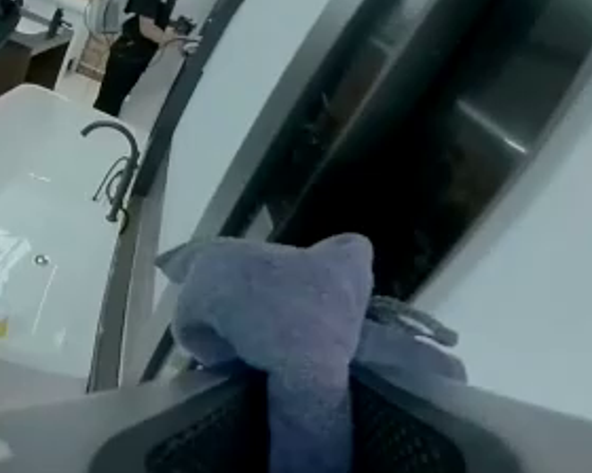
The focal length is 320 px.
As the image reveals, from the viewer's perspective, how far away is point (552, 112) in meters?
0.11

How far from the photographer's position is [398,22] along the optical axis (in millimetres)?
157

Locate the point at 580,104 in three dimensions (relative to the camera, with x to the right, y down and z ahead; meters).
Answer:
(0.125, -0.056, 0.103)

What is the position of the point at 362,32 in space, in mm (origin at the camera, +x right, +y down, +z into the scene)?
(42, -131, 178)

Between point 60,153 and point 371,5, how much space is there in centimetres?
174.9

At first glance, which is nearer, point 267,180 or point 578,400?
point 578,400

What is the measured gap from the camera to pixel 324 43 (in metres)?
0.19

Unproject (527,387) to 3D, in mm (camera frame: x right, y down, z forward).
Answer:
(92, 63, 106)

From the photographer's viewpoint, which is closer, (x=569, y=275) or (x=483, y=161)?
(x=569, y=275)

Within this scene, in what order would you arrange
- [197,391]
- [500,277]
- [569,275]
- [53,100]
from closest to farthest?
[197,391]
[569,275]
[500,277]
[53,100]

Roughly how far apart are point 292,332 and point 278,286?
14 mm

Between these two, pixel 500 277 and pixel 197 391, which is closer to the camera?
pixel 197 391

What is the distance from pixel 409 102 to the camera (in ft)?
0.55

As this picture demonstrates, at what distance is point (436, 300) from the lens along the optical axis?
0.486ft

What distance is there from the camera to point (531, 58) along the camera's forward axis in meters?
0.12

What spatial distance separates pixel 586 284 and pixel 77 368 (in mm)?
873

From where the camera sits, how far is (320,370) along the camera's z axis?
0.08m

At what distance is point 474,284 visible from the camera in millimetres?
137

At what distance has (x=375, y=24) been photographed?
0.17 m

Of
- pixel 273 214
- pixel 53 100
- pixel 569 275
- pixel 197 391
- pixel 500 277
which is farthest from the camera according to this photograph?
pixel 53 100

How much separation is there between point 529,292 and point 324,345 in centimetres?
9.6

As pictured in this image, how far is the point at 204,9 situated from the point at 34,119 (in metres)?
1.54

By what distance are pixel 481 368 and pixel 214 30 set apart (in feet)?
5.95
